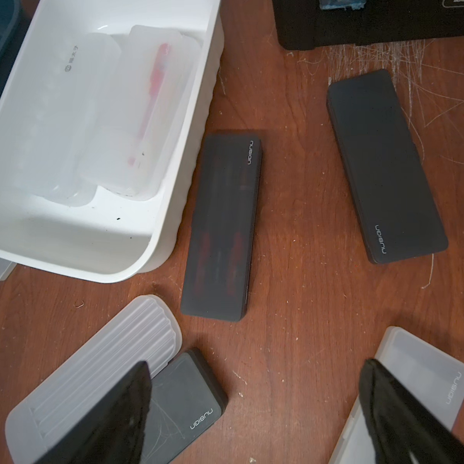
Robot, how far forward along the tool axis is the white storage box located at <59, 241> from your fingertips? 8.5 inches.
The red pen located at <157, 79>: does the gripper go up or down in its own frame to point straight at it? Up.
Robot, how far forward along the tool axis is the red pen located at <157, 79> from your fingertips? 11.2 inches.
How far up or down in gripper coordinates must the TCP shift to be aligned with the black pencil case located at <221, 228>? Down 1.6 inches.
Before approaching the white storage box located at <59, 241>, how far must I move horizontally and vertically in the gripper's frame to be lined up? Left 9.7 inches, then down 2.7 inches.
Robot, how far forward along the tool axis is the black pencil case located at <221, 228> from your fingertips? 7.6 inches.
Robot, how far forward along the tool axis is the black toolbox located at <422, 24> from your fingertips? 11.5 inches.
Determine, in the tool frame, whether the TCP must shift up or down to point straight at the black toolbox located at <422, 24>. Up.
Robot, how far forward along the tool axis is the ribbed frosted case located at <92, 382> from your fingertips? 4.7 inches.
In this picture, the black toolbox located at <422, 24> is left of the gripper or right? Right.
